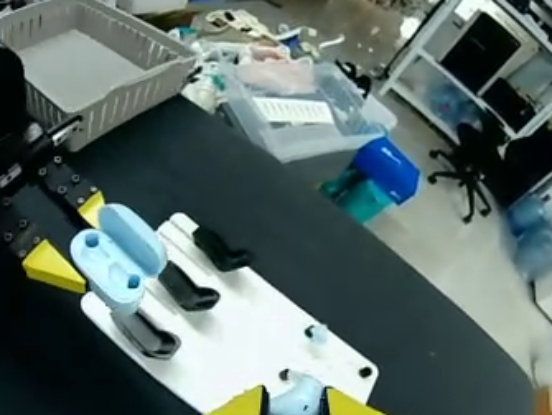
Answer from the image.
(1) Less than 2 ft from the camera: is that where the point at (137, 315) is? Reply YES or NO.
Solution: YES
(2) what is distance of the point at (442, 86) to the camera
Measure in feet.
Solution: 9.1
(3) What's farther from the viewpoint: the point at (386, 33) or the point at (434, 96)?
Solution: point at (386, 33)
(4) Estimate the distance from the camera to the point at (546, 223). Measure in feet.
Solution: 7.3
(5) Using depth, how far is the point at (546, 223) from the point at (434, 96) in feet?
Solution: 4.9
